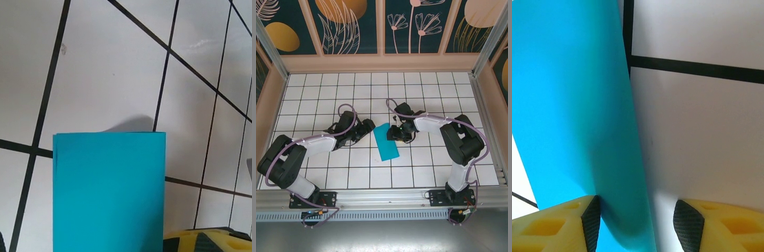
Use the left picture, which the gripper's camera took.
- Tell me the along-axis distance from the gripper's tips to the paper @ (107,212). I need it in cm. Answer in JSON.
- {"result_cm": 6.8}
